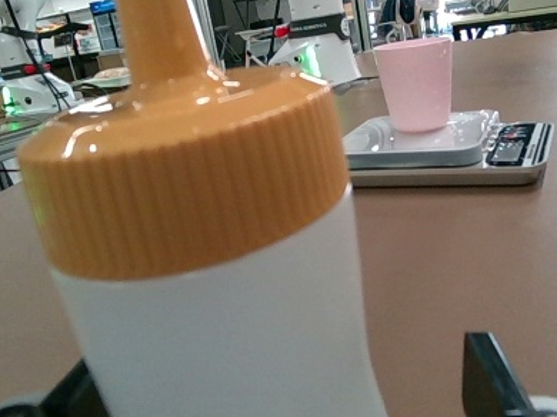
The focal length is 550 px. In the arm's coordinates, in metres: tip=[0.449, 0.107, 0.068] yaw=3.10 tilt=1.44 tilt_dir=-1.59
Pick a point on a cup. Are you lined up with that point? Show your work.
Cup: pixel (412, 82)
Spot straight below the gripper: below the picture
Gap right in the picture ≈ 0.082 m
Gap up in the picture ≈ 0.363 m
Picture right, in the arm's axes = (cos(yaw), sin(yaw)) = (cos(3.10), sin(3.10)) = (-0.999, 0.042)
Picture up, in the arm's axes = (-sin(yaw), cos(yaw)) = (-0.042, -0.999)
Move = gap right * picture right + gap up * picture up = 0.082 * (-0.999, 0.042) + 0.363 * (-0.042, -0.999) = (-0.097, -0.359) m
Target = tip + move = (0.449, 0.107) + (-0.097, -0.359) = (0.352, -0.252) m
Length of the move = sqrt((-0.097)^2 + (-0.359)^2) = 0.372 m
Lined up (within 0.02 m)? 0.372 >= 0.02, so no
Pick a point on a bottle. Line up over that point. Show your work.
Bottle: pixel (217, 266)
Spot straight below the gripper: below the picture
Gap right in the picture ≈ 0.003 m
Gap up in the picture ≈ -0.074 m, ignoring height (the point only appears above the landing spot because of the viewpoint)
Picture right, in the arm's axes = (cos(yaw), sin(yaw)) = (cos(3.10), sin(3.10)) = (-0.999, 0.042)
Picture up, in the arm's axes = (-sin(yaw), cos(yaw)) = (-0.042, -0.999)
Move = gap right * picture right + gap up * picture up = 0.003 * (-0.999, 0.042) + (-0.074) * (-0.042, -0.999) = (0.000, 0.074) m
Target = tip + move = (0.449, 0.107) + (0.000, 0.074) = (0.449, 0.181) m
Length of the move = sqrt(0.000^2 + 0.074^2) = 0.074 m
Lined up before moving (within 0.02 m)? 0.074 >= 0.02, so no
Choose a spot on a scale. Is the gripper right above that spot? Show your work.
Scale: pixel (454, 150)
Spot straight below the gripper: below the picture
Gap right in the picture ≈ 0.103 m
Gap up in the picture ≈ 0.307 m
Picture right, in the arm's axes = (cos(yaw), sin(yaw)) = (cos(3.10), sin(3.10)) = (-0.999, 0.042)
Picture up, in the arm's axes = (-sin(yaw), cos(yaw)) = (-0.042, -0.999)
Move = gap right * picture right + gap up * picture up = 0.103 * (-0.999, 0.042) + 0.307 * (-0.042, -0.999) = (-0.116, -0.302) m
Target = tip + move = (0.449, 0.107) + (-0.116, -0.302) = (0.333, -0.195) m
Length of the move = sqrt((-0.116)^2 + (-0.302)^2) = 0.324 m
Lined up (within 0.02 m)? 0.324 >= 0.02, so no
